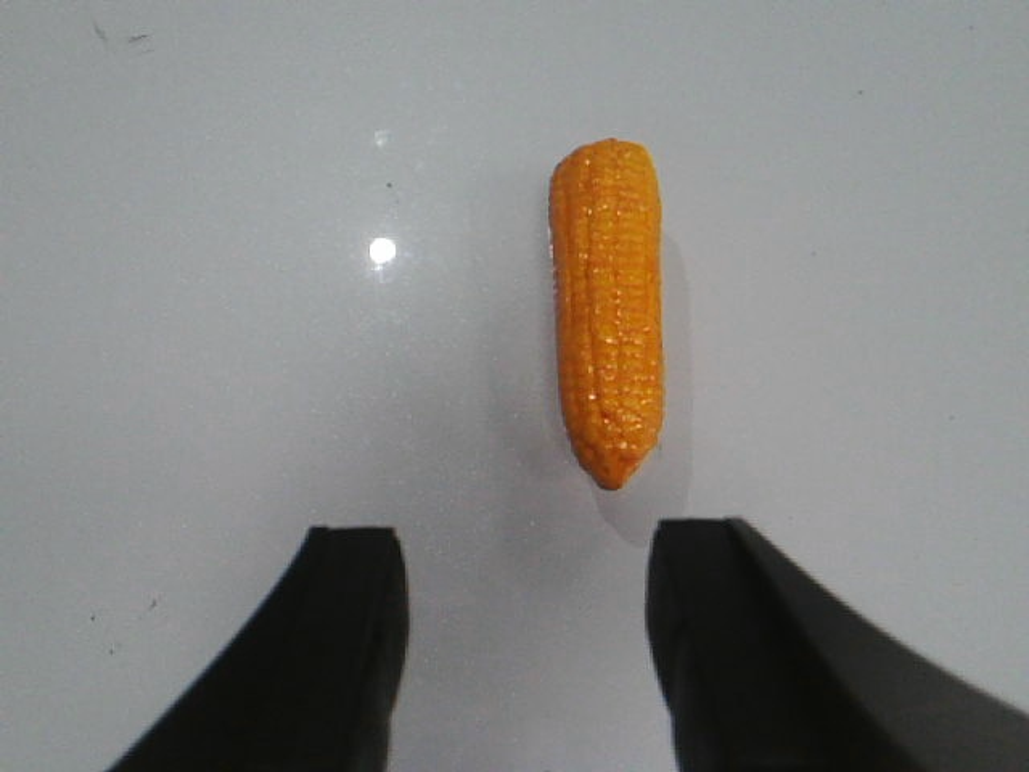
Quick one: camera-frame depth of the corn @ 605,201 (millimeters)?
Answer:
293 millimeters
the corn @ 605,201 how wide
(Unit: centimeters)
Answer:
3.7 centimeters
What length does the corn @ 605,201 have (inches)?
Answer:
5.2 inches
